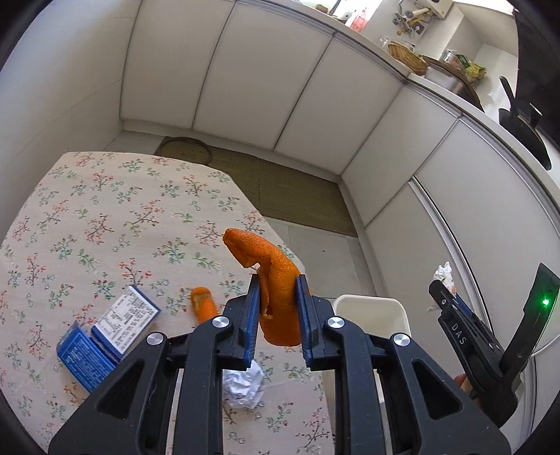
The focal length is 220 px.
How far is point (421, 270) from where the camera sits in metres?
0.594

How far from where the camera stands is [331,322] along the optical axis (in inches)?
2.96

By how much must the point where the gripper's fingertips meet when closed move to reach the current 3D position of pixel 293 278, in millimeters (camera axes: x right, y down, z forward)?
(7, -9, -21)

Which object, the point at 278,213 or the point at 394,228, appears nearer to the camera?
the point at 394,228

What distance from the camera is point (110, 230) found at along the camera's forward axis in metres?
0.275

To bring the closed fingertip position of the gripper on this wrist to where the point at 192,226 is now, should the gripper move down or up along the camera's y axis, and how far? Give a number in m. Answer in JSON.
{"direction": "up", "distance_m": 0.038}

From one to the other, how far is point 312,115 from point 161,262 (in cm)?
87.8

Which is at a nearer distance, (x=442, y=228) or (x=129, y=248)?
(x=129, y=248)

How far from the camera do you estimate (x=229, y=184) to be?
0.461m

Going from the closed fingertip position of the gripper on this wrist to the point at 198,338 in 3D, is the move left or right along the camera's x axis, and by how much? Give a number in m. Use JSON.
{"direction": "left", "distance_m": 0.028}

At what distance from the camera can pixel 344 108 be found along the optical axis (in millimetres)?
852

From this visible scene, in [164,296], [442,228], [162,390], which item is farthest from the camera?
[442,228]

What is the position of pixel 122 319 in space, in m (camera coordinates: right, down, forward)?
(-0.200, 0.115, 0.203)

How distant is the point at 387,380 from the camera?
0.179ft

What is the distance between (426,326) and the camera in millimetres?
514

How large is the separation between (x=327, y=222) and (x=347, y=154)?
39.4cm

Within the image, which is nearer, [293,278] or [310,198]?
[293,278]

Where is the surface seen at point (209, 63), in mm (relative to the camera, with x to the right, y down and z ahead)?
(-280, -659, 645)

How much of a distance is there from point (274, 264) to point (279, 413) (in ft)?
0.856

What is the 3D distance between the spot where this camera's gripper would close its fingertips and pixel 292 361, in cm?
21.9

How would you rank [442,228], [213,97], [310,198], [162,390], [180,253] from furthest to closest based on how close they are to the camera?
[310,198] > [213,97] > [442,228] > [180,253] > [162,390]

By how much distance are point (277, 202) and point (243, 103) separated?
1.520 ft

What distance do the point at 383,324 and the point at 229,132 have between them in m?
0.960

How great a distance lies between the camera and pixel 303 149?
3.357 ft

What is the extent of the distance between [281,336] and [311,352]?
0.170ft

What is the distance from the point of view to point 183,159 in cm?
85.4

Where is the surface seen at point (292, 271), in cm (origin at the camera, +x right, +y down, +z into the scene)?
(0.7, 2.2, 11.1)
